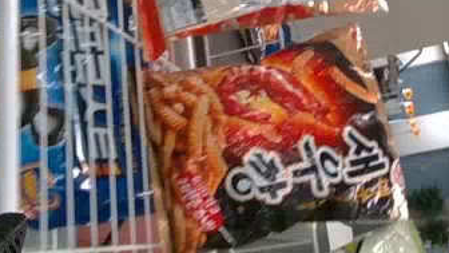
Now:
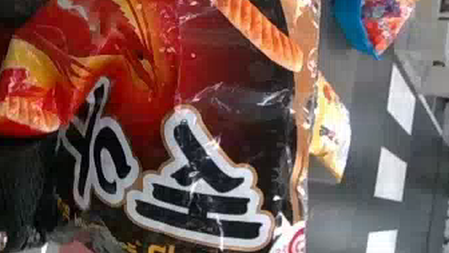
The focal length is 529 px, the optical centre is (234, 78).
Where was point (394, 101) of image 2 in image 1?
hidden
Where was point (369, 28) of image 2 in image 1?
hidden
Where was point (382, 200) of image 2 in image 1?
out of view
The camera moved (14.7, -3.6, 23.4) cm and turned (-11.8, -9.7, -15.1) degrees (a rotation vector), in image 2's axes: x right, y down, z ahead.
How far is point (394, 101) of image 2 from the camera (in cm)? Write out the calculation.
In image 1: hidden, so can't triangulate
Estimated depth ≈ 585.7 cm
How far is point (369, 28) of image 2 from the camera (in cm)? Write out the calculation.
In image 1: hidden, so can't triangulate
Estimated depth ≈ 127.8 cm
